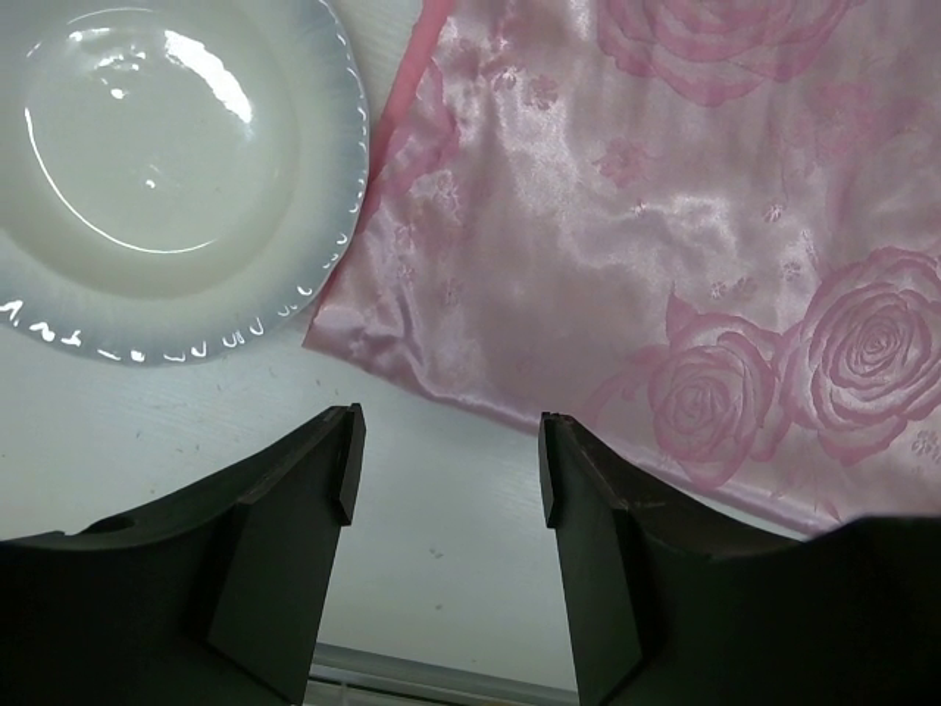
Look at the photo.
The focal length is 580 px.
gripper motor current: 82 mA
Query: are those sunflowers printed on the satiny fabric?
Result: no, the flowers on the fabric look like pink roses.
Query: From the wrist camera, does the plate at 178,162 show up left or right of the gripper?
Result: left
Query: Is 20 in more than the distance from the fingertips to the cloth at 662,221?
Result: yes
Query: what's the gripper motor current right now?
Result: the gripper motor current is 82 mA.
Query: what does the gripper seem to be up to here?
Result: it looks like it's reaching with open jaws toward the edge of the pink fabric, maybe to grab or move it.
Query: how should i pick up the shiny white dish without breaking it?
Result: gently, by the rim
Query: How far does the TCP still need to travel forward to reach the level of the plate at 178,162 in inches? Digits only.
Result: 6.8
